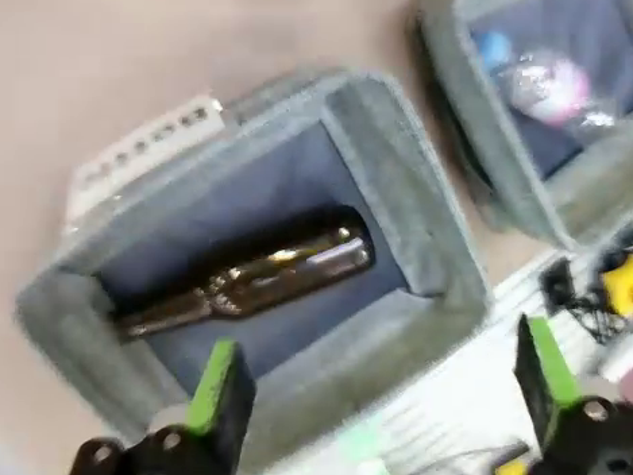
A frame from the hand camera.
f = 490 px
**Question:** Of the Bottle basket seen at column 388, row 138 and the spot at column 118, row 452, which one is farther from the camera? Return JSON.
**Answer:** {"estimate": "Bottle basket seen at column 388, row 138"}

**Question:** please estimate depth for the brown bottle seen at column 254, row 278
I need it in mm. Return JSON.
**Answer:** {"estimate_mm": 335}

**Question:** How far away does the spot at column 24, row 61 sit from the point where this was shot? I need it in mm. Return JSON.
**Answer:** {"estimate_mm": 295}

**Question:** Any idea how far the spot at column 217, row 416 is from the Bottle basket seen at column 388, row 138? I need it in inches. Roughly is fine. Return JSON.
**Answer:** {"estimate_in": 10}

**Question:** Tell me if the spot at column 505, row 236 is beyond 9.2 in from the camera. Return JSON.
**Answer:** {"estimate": true}

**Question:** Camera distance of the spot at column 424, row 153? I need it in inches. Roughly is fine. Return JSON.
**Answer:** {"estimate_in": 12}

